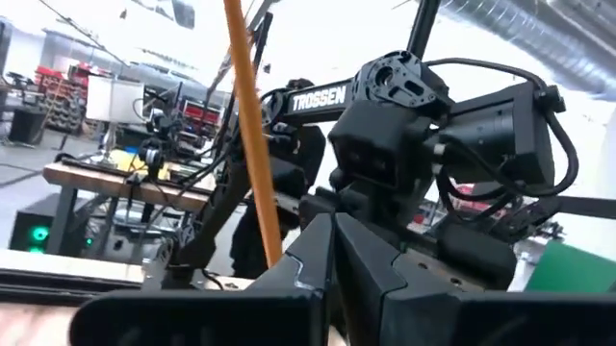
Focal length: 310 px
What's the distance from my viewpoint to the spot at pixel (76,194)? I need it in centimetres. 142.4 centimetres.
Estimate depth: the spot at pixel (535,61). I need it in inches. 129.0 inches.
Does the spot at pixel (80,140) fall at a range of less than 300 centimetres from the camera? No.
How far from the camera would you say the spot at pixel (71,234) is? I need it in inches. 61.0 inches.
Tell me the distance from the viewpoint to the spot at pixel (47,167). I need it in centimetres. 134.1 centimetres.
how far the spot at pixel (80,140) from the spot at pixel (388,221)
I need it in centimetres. 564.2 centimetres.
